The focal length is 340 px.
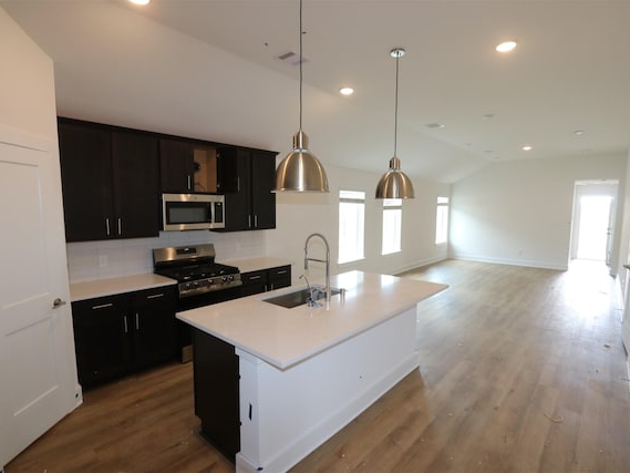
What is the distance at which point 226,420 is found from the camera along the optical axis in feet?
7.26

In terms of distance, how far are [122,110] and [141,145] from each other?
1.25ft

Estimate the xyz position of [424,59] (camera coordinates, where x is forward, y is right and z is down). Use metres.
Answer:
(2.83, 0.91, -1.47)

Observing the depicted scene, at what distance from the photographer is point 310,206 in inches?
228

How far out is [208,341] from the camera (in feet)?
7.41

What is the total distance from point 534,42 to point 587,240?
10.9 meters

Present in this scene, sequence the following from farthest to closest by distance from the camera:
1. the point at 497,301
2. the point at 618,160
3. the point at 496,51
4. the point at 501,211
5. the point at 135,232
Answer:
the point at 501,211 → the point at 618,160 → the point at 497,301 → the point at 135,232 → the point at 496,51

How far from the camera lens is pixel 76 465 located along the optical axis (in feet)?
7.21

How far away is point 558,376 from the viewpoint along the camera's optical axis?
3.31 m

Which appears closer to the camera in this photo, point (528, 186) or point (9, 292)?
point (9, 292)

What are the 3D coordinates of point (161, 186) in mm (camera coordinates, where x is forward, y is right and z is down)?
(3624, -1604, -519)

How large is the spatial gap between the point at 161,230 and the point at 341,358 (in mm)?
2401

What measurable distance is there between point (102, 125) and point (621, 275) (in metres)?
8.36

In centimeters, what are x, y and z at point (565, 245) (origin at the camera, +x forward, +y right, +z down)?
(856, 634, 23)

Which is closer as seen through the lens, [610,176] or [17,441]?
[17,441]

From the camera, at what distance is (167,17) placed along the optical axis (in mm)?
2280

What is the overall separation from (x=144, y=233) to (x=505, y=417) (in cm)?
363

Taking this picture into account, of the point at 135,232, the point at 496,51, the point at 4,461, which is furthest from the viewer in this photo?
the point at 135,232

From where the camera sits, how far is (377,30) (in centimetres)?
238

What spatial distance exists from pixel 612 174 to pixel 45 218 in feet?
33.9

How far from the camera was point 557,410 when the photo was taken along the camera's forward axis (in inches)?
109

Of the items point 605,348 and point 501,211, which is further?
point 501,211

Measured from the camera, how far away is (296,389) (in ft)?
7.20
